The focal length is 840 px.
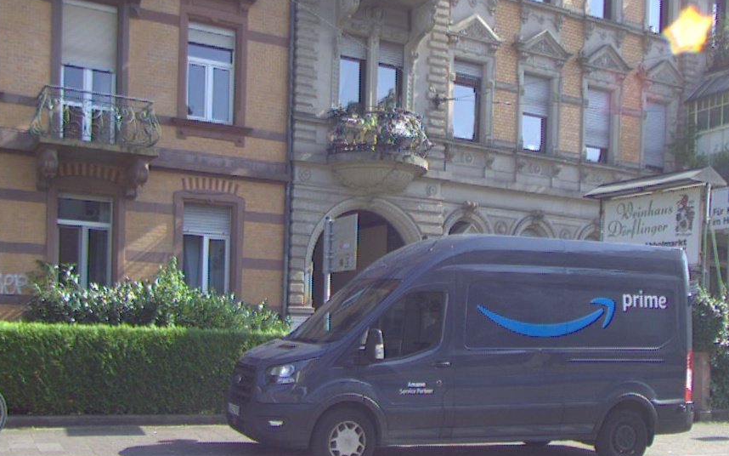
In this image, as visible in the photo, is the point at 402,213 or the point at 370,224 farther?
the point at 370,224

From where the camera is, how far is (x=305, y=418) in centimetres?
869

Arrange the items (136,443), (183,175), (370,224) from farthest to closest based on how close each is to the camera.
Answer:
(370,224) > (183,175) > (136,443)

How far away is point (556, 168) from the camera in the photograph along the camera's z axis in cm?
2291

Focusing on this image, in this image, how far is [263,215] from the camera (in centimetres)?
1836

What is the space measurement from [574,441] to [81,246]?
10.2 m

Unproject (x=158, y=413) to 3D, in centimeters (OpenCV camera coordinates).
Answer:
(-287, 246, 1128)

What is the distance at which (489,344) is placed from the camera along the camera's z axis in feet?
31.7

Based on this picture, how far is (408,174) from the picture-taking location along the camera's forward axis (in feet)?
66.5

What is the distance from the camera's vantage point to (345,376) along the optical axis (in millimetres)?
8957

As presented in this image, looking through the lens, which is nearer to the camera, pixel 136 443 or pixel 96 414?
pixel 136 443

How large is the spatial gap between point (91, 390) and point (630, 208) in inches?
476

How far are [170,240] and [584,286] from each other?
965cm

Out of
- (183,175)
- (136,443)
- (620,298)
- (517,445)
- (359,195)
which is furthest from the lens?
(359,195)

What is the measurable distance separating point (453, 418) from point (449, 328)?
3.33 feet

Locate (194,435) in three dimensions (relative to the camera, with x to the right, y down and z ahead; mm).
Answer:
(-2200, 2554, 10465)

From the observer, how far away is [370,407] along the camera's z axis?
9084 millimetres

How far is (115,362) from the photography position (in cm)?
1101

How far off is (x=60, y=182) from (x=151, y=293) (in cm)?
282

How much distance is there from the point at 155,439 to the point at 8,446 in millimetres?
1712

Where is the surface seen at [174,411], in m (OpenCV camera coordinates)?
(-2.67, 2.46, 11.43)

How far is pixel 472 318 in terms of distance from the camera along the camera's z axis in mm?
9686

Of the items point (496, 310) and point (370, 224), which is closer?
point (496, 310)
